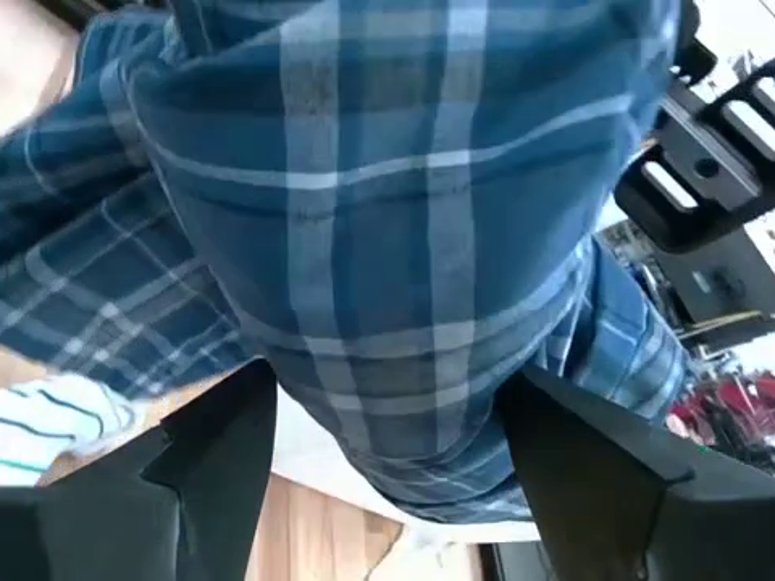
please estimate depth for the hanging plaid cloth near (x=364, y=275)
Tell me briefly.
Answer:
Maybe 7.7 centimetres.
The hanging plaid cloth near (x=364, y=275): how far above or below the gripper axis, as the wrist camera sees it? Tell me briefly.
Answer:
Just 3.1 centimetres up.
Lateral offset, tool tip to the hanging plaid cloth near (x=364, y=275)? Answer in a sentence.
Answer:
That's 0.7 centimetres to the left.
